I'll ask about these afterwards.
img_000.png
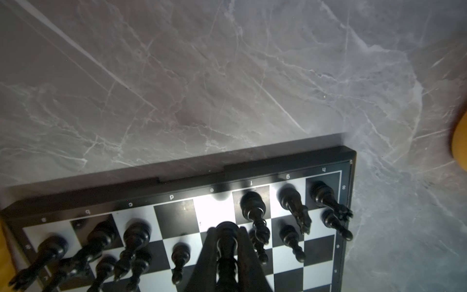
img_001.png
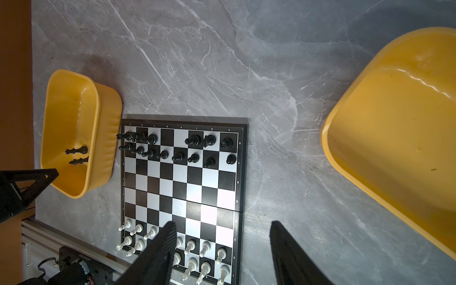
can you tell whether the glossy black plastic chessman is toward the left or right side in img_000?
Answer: left
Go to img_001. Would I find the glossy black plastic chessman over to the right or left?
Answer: left
